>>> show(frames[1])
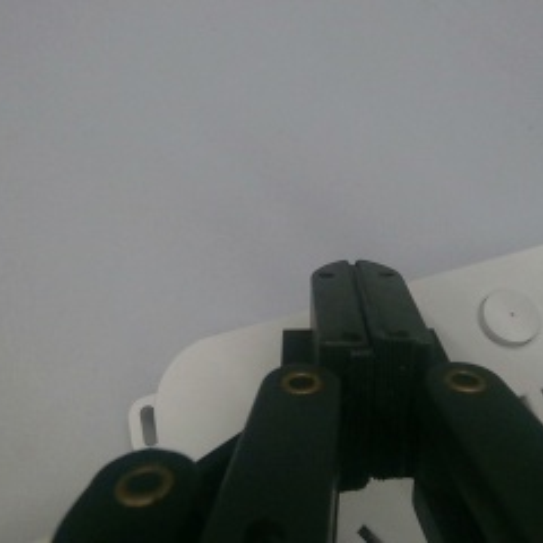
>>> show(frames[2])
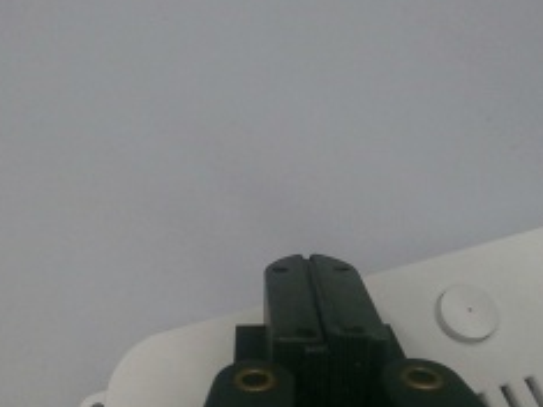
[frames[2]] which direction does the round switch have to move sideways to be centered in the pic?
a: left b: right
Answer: a
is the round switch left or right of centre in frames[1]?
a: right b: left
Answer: a
